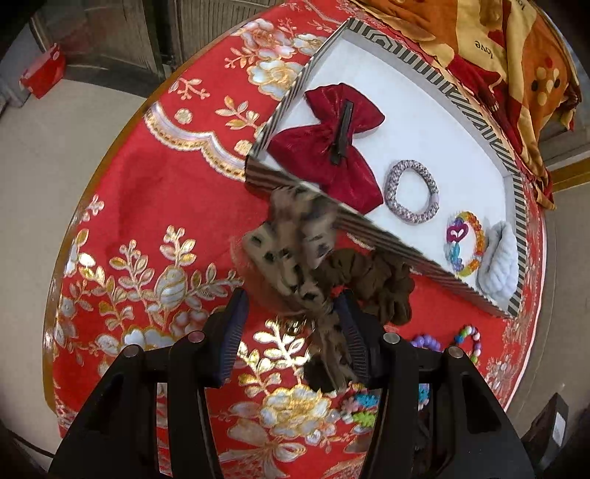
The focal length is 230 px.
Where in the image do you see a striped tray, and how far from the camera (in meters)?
(368, 225), 0.117 meters

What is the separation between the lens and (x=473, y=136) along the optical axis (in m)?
0.216

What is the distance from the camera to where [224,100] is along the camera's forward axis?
13.8 cm

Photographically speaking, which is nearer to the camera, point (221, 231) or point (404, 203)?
point (221, 231)

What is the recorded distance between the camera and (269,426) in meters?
0.122

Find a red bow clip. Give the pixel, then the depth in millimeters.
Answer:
(328, 144), 136 millimeters

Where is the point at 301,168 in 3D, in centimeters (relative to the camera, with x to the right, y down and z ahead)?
(0.5, -4.4, 13.3)

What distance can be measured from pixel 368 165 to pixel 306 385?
0.546 feet

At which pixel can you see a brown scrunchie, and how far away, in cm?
(372, 280), 12.3 cm

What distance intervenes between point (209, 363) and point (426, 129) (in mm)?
262

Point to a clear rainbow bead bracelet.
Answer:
(466, 243)

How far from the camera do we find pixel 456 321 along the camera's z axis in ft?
0.569

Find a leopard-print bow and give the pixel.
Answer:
[295, 240]

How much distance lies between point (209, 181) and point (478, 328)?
30.9cm

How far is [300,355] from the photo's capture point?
134 mm

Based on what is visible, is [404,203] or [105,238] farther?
[404,203]

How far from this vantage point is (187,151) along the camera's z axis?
0.128 m

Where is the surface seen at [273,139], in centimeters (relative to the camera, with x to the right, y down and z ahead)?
(-1.2, -6.4, 13.3)

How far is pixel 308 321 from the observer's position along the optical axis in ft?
0.443

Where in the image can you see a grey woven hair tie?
(411, 192)

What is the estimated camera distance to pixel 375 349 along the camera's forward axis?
0.235 ft

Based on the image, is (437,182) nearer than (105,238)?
No

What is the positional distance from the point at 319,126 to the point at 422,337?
0.590ft
